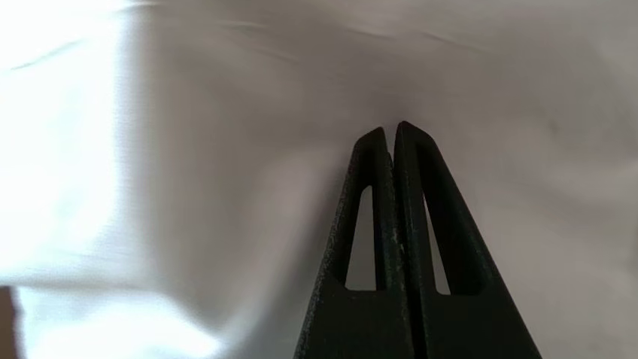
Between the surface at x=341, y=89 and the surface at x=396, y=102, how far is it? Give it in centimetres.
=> 1.6 cm
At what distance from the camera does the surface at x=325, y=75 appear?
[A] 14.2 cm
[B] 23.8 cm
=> [A] 14.2 cm
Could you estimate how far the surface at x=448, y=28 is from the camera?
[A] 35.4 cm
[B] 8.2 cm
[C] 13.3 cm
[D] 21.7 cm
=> [C] 13.3 cm
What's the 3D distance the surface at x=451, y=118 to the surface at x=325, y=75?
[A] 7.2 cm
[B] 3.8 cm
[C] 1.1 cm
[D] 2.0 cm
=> [B] 3.8 cm
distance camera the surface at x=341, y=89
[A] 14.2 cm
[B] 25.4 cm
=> [A] 14.2 cm
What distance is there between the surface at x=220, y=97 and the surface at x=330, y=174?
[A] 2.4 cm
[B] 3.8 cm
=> [B] 3.8 cm
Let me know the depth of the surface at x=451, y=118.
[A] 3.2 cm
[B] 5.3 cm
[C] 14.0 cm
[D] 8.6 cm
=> [C] 14.0 cm
